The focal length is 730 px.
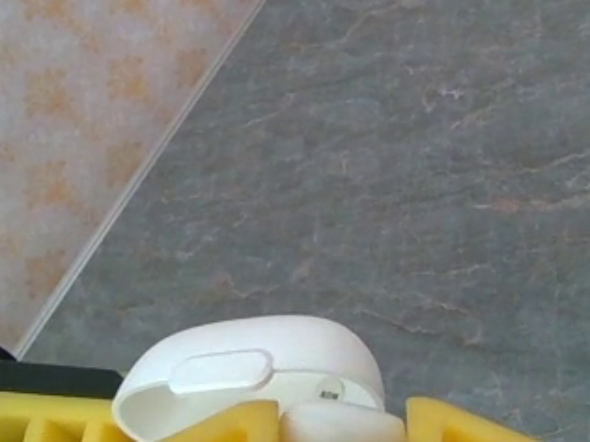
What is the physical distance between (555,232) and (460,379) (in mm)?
117

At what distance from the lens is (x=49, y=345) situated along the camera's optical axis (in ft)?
2.224

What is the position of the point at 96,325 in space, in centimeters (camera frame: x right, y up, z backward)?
(-17.3, -9.0, -66.1)

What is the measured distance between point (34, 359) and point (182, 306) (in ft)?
0.523

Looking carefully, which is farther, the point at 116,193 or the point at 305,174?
the point at 116,193

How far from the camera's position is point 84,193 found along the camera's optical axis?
31.65 inches

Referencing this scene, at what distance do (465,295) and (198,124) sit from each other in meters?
0.370

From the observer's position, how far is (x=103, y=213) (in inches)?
32.64

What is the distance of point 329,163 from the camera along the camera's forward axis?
2.042 feet

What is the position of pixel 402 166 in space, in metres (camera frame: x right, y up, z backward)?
(0.086, 0.044, -0.577)

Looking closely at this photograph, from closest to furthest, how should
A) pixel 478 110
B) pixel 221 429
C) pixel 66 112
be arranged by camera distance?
1. pixel 221 429
2. pixel 478 110
3. pixel 66 112

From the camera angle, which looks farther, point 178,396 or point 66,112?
point 66,112

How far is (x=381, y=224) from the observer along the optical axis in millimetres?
558

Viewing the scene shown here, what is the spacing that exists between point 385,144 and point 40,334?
36.2 cm

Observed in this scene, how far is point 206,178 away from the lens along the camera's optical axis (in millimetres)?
695

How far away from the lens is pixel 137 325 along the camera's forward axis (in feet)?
2.081

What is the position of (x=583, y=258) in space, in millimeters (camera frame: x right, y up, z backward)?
(185, -24, -458)

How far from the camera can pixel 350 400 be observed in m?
0.117

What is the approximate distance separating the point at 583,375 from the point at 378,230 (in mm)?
190

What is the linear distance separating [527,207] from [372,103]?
0.190 metres

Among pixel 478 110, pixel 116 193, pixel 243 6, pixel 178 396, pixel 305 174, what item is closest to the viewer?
pixel 178 396

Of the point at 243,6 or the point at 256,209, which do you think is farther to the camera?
the point at 243,6

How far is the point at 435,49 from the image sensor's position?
631mm
